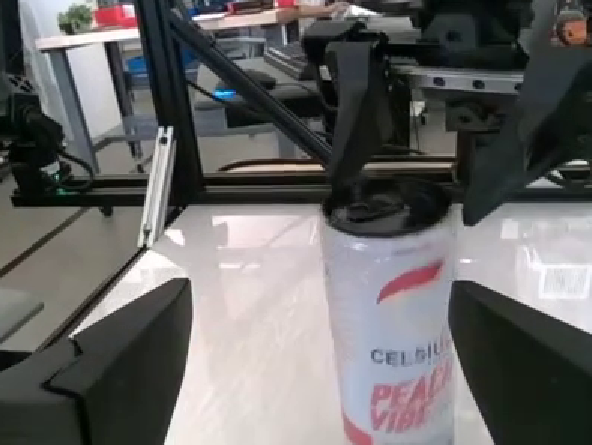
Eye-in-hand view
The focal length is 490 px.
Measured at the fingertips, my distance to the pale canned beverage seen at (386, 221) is 7.9 cm.
